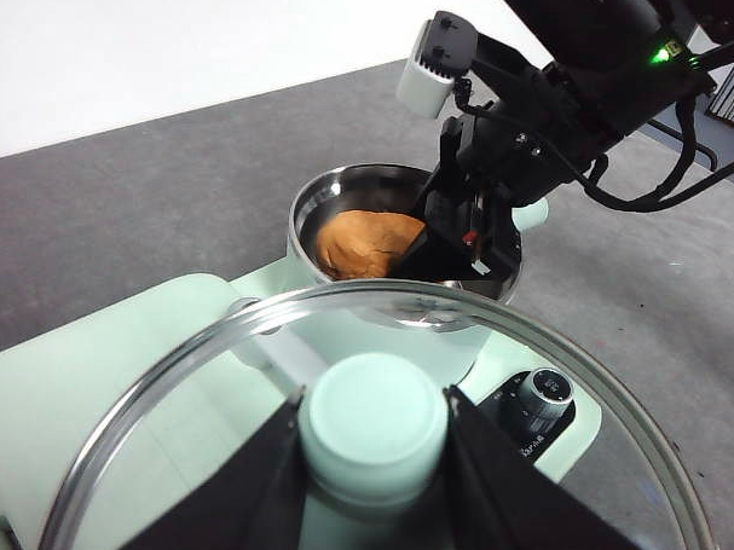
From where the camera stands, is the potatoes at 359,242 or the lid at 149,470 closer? The lid
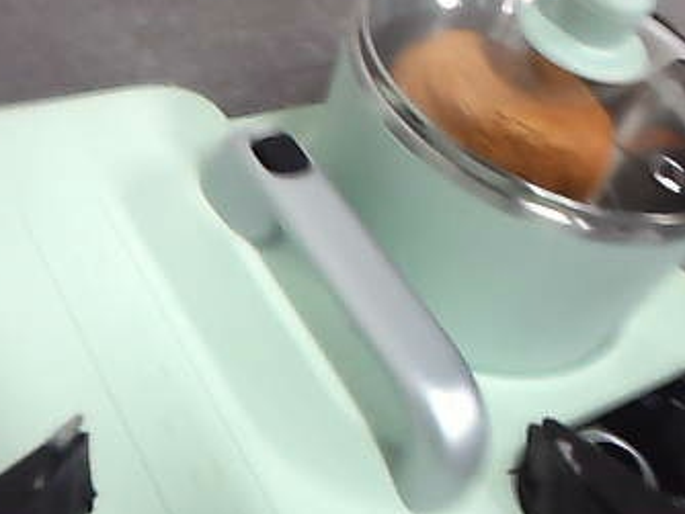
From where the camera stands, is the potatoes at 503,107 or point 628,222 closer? Point 628,222
